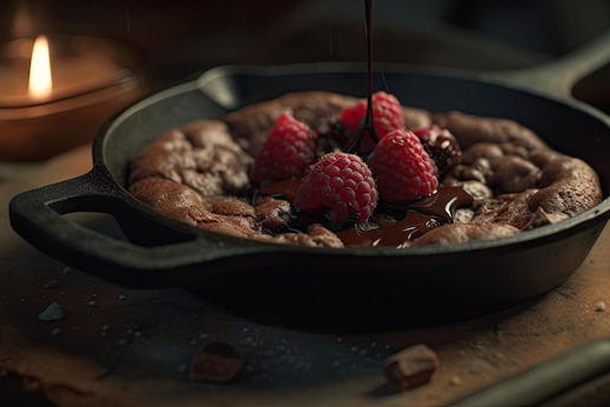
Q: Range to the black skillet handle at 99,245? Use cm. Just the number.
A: 29.2
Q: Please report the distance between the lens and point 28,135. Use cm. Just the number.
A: 42.8
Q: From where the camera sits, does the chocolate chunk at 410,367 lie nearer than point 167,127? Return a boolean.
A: true
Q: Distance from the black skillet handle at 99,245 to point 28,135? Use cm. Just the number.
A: 14.8
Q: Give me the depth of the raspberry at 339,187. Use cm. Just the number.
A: 33.5
